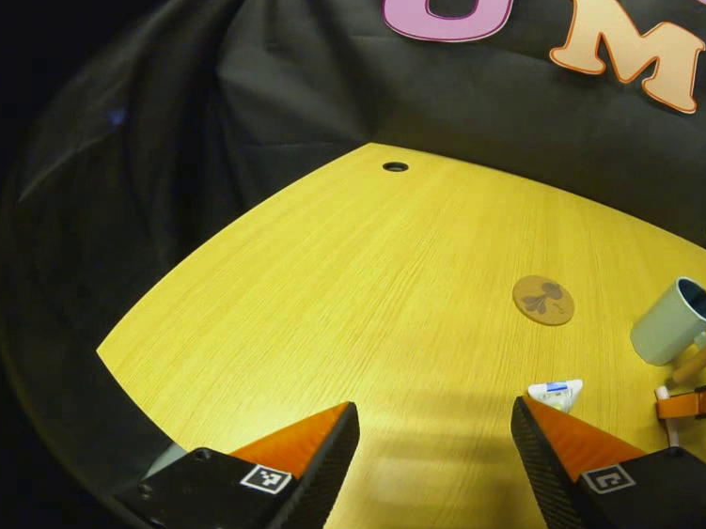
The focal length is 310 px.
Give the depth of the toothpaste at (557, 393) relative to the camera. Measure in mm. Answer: 199 mm
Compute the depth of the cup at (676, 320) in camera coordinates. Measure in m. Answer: 0.166 m
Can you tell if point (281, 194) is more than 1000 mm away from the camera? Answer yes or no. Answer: no
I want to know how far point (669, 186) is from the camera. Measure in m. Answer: 0.361 m
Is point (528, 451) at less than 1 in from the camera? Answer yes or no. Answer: no
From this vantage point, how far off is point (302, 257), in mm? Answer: 379 mm
